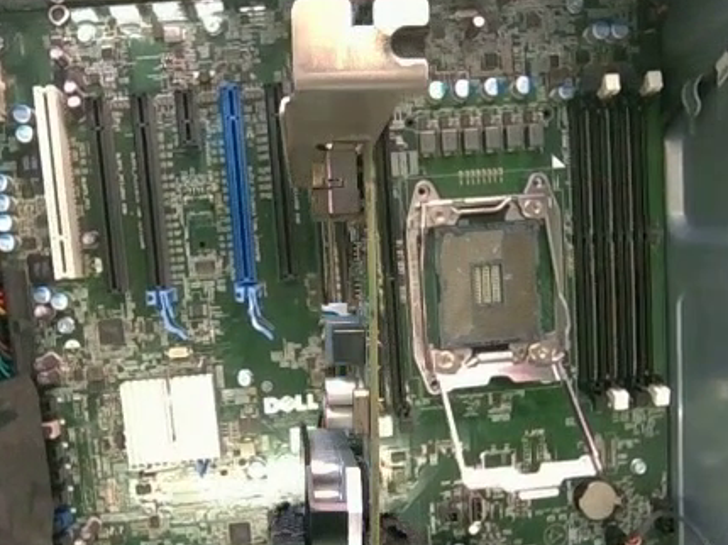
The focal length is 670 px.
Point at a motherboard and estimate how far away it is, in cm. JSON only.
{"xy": [173, 427], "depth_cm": 32.1}
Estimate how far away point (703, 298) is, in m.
0.304
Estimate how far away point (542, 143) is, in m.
0.315
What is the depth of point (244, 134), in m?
0.311
